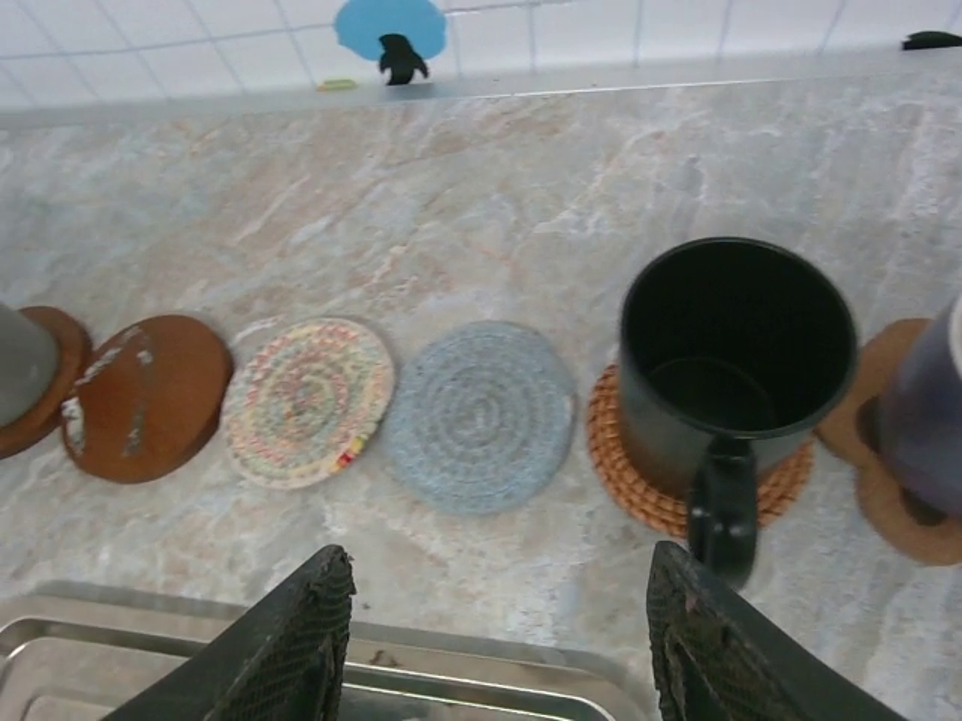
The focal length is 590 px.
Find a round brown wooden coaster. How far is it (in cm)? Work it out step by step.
Location: (142, 409)
Opposite edges: (80, 467), (214, 334)
Span in the image = sqrt((214 - 80)^2 + (467 - 334)^2) = 189 px
Real span ≈ 10.7 cm
Depth = focal length * real span / span in the image = 590 * 10.7 / 189 = 33.4 cm
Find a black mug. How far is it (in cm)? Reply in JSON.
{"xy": [740, 349], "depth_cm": 27.7}
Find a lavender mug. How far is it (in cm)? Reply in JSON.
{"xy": [920, 409], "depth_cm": 22.4}
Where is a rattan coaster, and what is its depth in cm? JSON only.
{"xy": [653, 506], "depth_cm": 27.6}
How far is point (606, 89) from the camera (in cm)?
41.9
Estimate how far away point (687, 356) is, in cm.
29.5
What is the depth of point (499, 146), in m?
0.41
